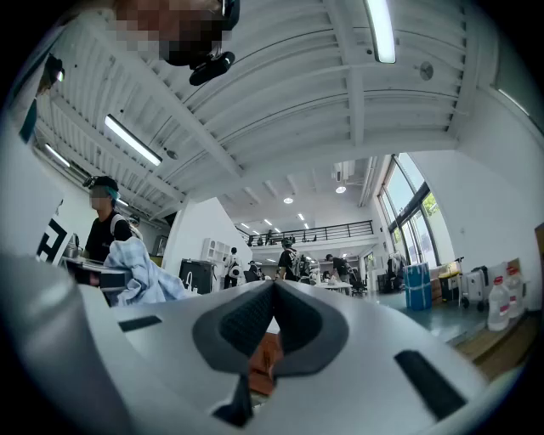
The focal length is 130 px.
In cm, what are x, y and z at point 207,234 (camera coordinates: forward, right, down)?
(404.0, -225.5, 58.8)

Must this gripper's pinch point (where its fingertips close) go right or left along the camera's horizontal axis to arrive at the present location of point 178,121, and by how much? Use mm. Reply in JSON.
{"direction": "left", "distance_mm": 1250}

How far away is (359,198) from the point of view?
22.593 feet

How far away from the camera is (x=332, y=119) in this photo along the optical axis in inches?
53.65

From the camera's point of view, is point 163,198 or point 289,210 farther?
point 289,210

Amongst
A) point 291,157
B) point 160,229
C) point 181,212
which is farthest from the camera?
point 160,229

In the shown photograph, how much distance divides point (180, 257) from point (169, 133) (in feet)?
7.912

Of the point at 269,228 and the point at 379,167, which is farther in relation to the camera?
the point at 269,228

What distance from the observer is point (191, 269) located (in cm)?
225.8

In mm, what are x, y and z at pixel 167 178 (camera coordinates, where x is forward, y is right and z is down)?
(2415, -2509, -908)

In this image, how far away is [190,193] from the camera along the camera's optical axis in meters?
2.902

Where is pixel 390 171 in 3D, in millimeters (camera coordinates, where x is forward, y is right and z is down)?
(4101, 4861, -1947)

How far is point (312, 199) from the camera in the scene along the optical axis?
7.703 metres

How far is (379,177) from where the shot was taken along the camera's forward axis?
4.651 meters

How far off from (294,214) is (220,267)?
5.129 m

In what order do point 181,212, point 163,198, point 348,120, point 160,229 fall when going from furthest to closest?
1. point 160,229
2. point 163,198
3. point 181,212
4. point 348,120

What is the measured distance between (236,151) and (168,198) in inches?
110.57

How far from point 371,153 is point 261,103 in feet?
5.342

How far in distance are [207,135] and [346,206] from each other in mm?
7673

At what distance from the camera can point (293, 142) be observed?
175.7 centimetres

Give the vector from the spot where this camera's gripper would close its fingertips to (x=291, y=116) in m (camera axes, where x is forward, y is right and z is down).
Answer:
(1.301, 0.235, -1.364)

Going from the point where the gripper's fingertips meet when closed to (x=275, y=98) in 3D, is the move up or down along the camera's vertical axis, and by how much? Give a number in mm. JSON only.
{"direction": "up", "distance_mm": 1467}

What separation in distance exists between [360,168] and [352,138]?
197.67 inches

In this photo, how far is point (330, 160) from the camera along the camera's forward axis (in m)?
1.691

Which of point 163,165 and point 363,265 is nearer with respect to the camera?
point 163,165

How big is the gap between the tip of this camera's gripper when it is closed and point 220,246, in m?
4.788

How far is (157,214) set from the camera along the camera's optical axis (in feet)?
11.774
